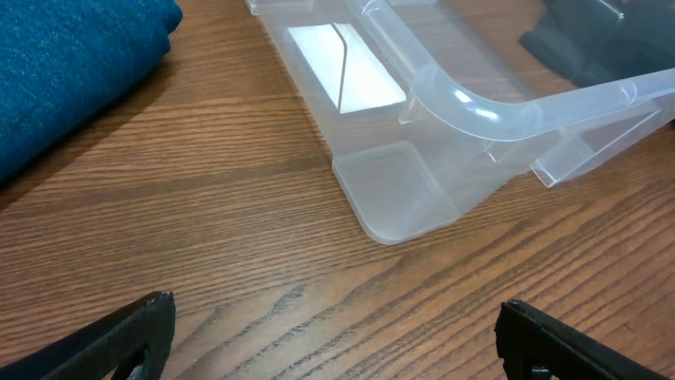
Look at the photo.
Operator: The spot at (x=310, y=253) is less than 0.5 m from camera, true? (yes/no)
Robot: Yes
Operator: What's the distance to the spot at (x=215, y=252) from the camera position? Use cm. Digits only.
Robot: 20.6
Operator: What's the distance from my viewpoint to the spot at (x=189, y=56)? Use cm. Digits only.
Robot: 29.7
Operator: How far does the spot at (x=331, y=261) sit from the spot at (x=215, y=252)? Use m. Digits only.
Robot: 0.071
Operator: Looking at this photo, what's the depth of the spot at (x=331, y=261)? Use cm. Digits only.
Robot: 21.7
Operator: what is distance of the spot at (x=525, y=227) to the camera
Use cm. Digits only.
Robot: 26.0
